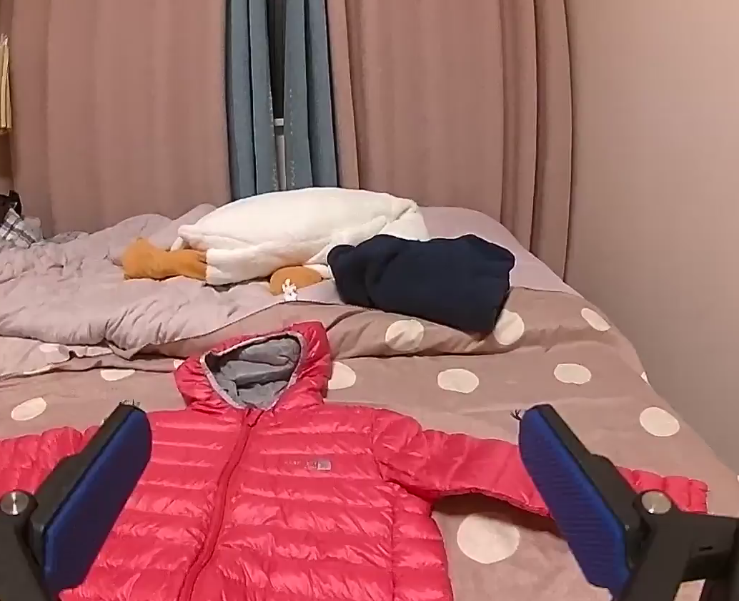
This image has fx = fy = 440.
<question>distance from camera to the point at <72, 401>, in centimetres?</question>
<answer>58.9 centimetres</answer>
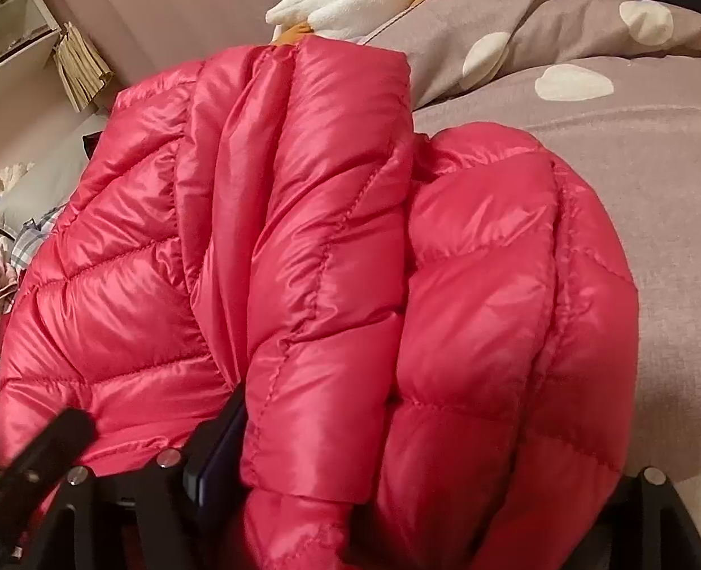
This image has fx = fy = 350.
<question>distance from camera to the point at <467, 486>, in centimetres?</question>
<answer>4.9 centimetres</answer>
